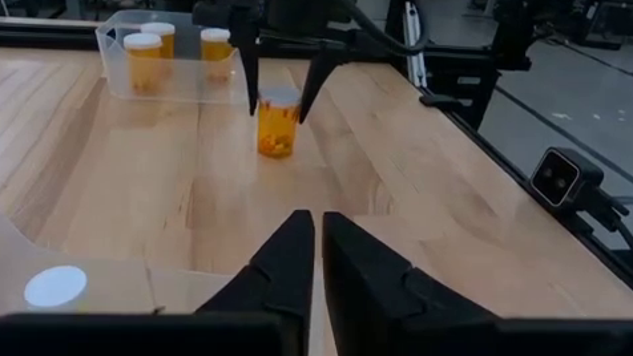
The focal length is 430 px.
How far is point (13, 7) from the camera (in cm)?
263.9
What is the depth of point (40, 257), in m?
0.31
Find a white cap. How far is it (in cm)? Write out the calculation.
Location: (55, 288)
Edge pixels: (25, 287), (85, 287)
Apparent size = 85 − 25 = 60 px
Real size ≈ 2.7 cm
Distance from the camera = focal length × real size ÷ apparent size = 430 × 2.7 ÷ 60 = 19.4 cm
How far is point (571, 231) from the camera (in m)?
0.39
